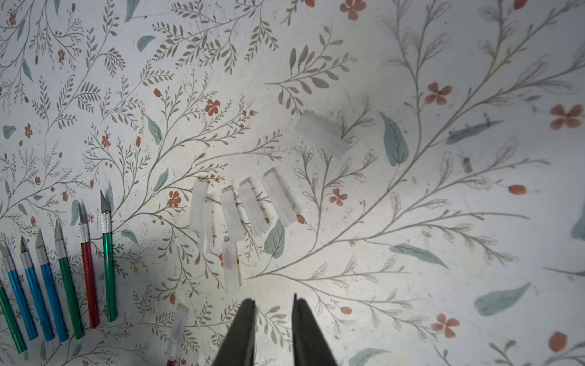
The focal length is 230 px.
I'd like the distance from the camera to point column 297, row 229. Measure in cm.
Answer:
Roughly 18.6 cm.
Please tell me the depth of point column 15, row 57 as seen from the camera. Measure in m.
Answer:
Roughly 0.270 m.
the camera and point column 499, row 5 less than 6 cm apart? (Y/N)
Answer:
N.
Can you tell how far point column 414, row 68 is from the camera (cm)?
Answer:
Roughly 15.5 cm.
